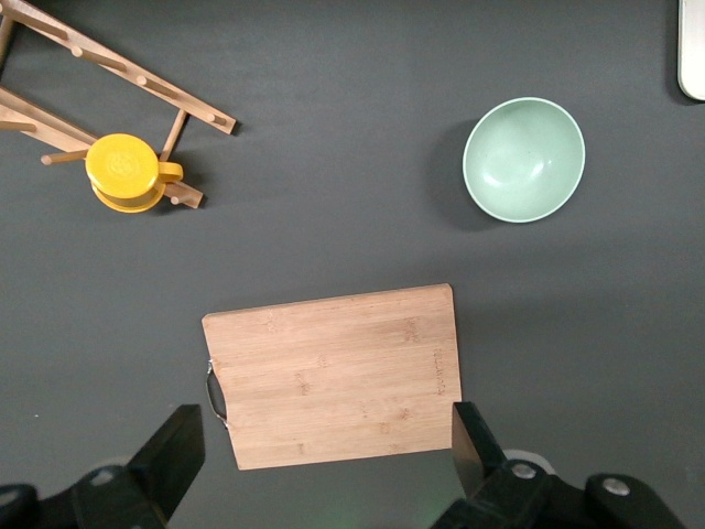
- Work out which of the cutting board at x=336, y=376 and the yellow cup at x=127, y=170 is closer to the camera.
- It's the yellow cup.
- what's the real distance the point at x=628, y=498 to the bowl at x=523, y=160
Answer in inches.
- Just about 19.0 inches.
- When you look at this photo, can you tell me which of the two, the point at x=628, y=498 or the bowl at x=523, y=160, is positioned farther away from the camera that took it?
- The bowl at x=523, y=160, I'd say.
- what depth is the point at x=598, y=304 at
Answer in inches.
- Roughly 22.3 inches.
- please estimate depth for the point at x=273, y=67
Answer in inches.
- Around 19.9 inches.
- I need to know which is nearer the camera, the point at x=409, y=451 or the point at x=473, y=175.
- It's the point at x=473, y=175.
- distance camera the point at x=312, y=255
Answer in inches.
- It's about 21.9 inches away.
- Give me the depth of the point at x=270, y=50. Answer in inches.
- It's roughly 19.7 inches from the lens.
